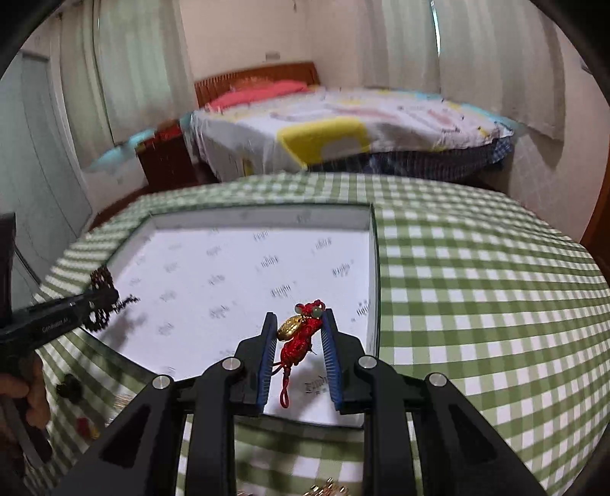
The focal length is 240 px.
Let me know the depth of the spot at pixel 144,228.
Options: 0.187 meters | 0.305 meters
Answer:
0.305 meters
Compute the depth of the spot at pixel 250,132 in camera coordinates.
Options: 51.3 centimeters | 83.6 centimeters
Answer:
51.3 centimeters
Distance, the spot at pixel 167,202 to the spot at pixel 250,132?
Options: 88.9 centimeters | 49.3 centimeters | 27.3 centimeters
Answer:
27.3 centimeters
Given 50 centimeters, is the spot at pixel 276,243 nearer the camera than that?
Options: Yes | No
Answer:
Yes
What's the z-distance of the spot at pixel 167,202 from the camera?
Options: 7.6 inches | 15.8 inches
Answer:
15.8 inches
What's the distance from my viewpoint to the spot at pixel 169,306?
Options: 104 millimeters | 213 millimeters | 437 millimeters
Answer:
213 millimeters
